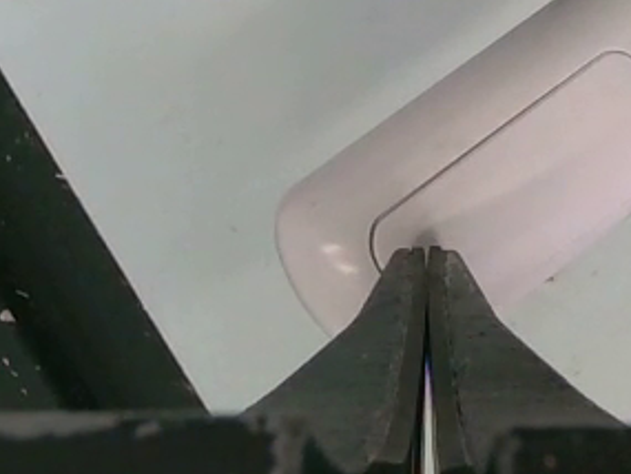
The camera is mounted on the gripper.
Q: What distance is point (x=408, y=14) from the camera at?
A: 0.364 m or so.
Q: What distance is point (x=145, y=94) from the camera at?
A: 0.353 m or so.
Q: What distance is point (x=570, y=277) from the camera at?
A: 0.365 m or so.
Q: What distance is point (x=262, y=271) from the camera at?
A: 0.354 m or so.
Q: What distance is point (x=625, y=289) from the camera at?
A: 0.367 m or so.
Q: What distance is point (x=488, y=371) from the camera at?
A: 0.091 m or so.
